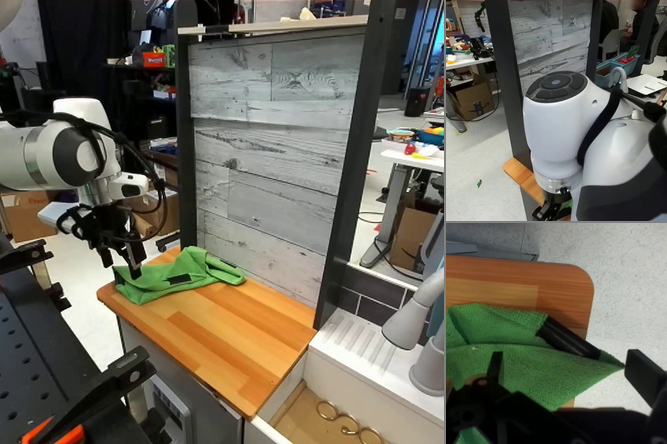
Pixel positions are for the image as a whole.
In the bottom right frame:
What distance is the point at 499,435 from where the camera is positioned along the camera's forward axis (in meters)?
0.095

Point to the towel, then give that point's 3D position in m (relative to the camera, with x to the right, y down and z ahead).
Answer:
(529, 370), at (-0.020, 0.028, 0.166)

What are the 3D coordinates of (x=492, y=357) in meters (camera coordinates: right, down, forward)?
(-0.040, 0.015, 0.138)

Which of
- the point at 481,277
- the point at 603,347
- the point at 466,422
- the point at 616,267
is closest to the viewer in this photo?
the point at 466,422

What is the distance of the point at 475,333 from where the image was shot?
6.81 inches

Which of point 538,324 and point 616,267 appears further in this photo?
point 616,267

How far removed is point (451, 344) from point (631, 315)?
0.617 m

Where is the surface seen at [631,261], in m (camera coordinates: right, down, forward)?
(0.206, -0.200, 0.656)

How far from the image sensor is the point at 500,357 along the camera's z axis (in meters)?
0.140

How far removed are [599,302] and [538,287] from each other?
547mm

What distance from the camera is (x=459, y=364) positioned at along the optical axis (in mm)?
170

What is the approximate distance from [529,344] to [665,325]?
64.5 cm

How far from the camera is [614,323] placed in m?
0.712

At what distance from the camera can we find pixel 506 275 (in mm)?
162

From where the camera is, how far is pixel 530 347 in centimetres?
16.3

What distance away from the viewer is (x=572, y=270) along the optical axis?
0.531ft

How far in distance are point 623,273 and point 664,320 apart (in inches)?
7.58

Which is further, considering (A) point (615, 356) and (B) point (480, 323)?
(A) point (615, 356)
